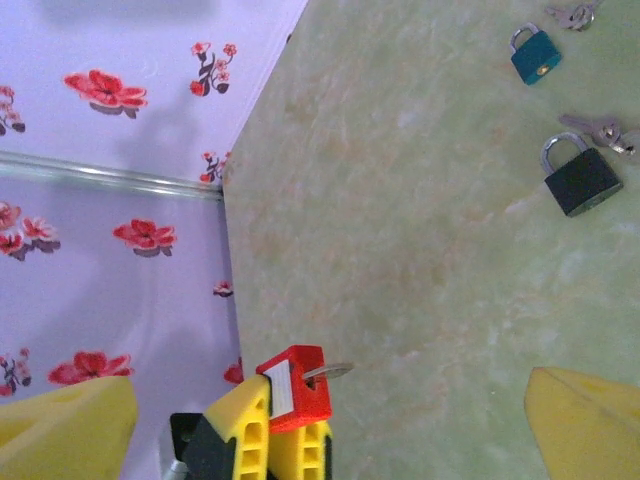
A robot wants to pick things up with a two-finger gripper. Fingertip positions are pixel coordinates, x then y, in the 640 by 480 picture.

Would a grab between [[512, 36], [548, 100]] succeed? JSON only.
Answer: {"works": true}

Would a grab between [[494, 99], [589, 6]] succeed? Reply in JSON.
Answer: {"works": true}

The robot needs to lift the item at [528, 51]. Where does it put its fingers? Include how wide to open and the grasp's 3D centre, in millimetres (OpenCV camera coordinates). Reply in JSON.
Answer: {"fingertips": [[508, 84], [572, 29]], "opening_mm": 48, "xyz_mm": [146, -123, 262]}

